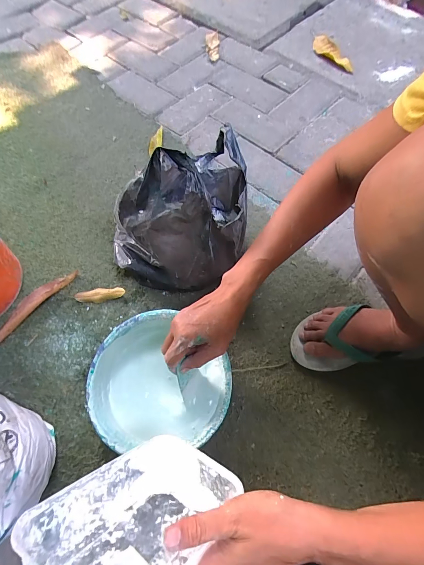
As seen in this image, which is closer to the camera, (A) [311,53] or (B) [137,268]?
(B) [137,268]

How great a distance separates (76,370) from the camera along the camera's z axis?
474mm

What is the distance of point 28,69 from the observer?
2.780ft

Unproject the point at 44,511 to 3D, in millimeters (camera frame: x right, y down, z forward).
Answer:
(-133, 182, 233)

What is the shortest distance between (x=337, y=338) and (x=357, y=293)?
0.135 meters

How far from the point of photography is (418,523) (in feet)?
0.759

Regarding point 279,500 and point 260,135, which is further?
point 260,135

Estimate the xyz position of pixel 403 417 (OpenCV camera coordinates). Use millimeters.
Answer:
(308, 217, 475)

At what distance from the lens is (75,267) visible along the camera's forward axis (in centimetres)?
55.4

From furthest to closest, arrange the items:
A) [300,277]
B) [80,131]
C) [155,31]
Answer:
1. [155,31]
2. [80,131]
3. [300,277]

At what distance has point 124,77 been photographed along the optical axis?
835 mm

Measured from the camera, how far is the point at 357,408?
47.5 centimetres

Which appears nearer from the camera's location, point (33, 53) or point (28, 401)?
point (28, 401)

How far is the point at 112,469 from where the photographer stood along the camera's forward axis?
0.285 m

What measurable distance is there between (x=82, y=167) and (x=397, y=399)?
777 mm

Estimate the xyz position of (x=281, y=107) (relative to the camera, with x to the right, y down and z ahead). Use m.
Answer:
(0.184, -0.464, 0.775)

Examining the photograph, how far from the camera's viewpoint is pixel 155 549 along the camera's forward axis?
0.805 feet

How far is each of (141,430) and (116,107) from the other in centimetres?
77.0

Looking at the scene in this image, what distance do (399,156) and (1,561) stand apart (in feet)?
2.065

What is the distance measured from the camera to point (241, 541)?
0.224 m

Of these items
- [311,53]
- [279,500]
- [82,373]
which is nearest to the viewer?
[279,500]

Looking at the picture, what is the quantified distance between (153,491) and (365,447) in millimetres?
331

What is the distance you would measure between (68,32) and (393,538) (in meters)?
1.382
